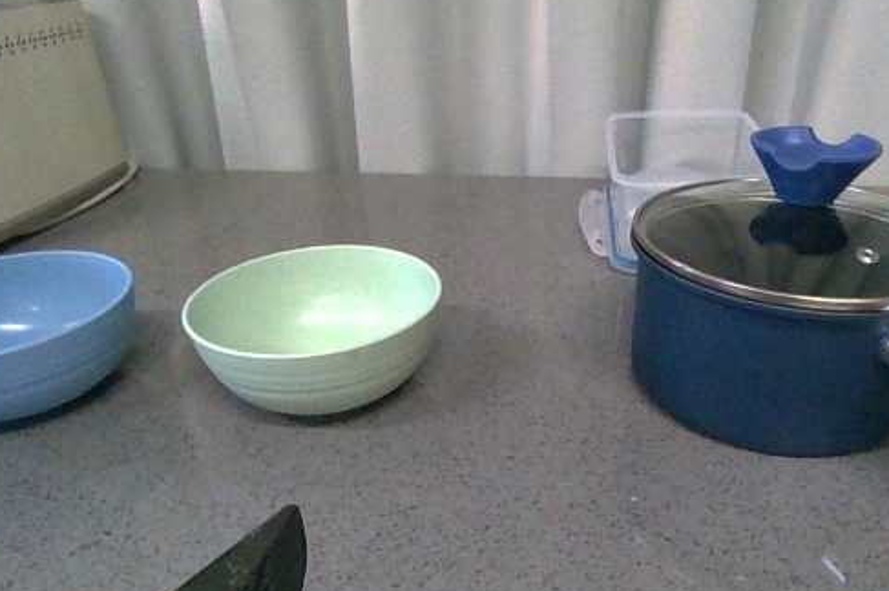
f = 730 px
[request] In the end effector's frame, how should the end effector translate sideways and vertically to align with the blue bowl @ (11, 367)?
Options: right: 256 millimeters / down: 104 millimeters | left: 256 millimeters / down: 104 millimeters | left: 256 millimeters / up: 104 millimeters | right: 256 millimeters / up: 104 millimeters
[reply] left: 256 millimeters / down: 104 millimeters
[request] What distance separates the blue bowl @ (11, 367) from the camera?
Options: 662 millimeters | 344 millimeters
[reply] 344 millimeters
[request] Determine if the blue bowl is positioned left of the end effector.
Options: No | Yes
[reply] Yes
